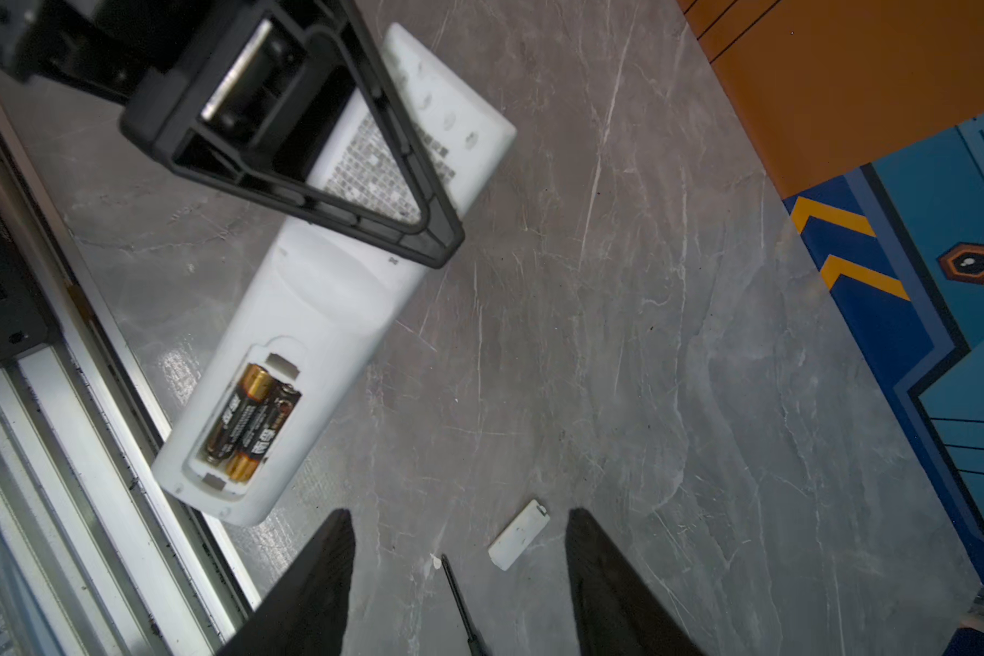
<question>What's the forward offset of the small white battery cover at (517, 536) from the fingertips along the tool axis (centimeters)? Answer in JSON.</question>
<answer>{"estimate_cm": 14.9}</answer>
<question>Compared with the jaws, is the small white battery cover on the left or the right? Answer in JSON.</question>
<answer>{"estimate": "right"}</answer>
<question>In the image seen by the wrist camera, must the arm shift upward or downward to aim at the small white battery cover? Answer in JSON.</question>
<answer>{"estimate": "down"}</answer>
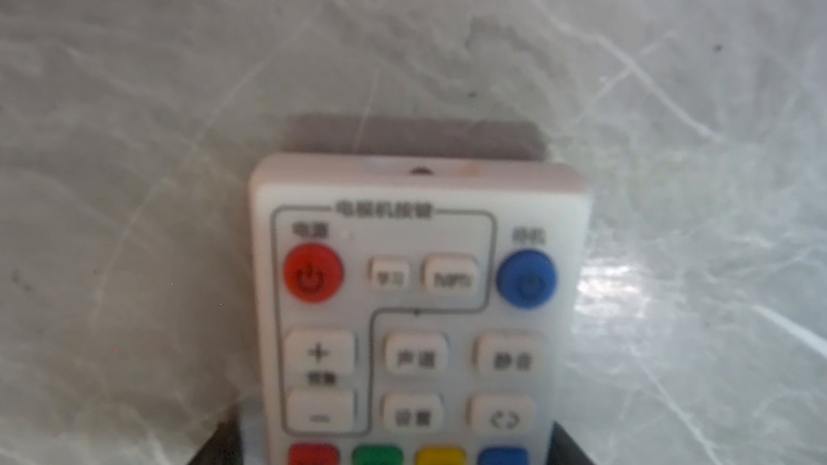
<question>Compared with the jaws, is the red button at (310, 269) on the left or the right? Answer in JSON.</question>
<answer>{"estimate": "left"}</answer>
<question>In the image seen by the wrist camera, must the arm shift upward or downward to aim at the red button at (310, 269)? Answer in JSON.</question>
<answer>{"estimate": "up"}</answer>
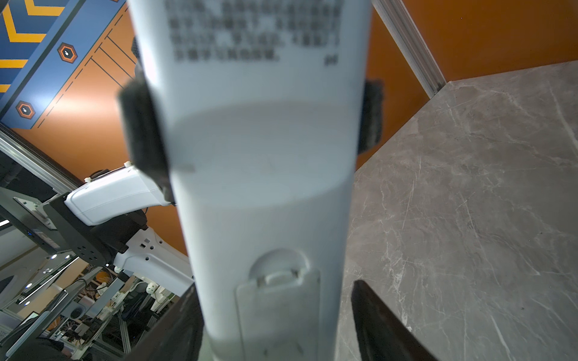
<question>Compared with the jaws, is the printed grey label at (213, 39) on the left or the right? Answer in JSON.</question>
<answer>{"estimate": "left"}</answer>
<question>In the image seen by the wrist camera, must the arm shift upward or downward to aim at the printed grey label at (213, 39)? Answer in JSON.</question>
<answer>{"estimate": "up"}</answer>
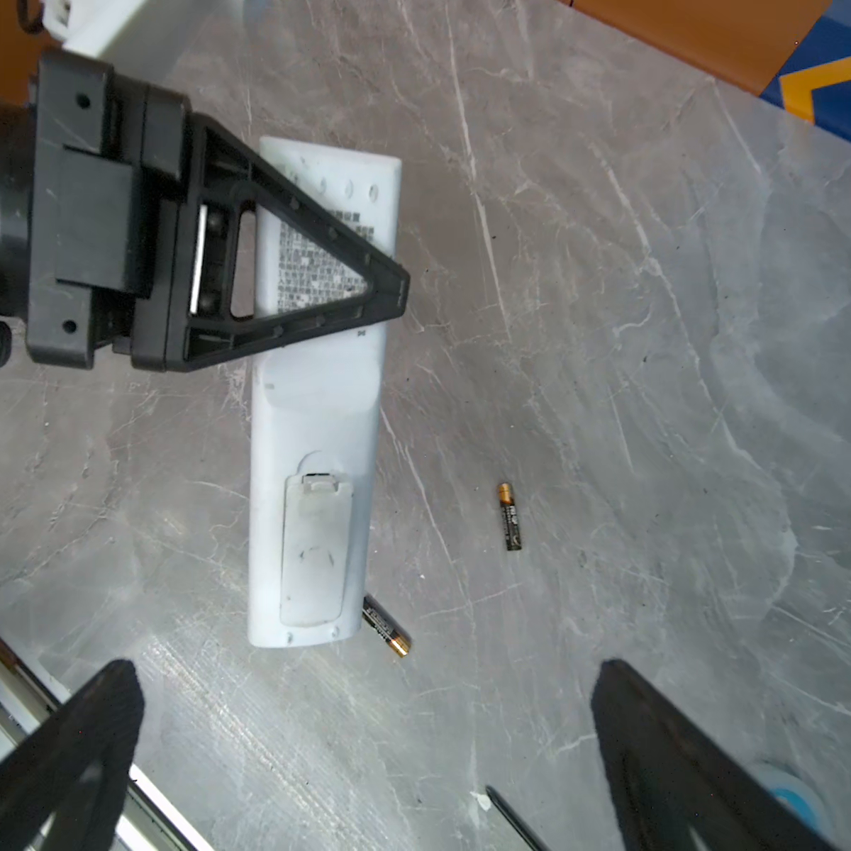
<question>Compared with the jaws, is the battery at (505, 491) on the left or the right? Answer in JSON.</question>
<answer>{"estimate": "right"}</answer>
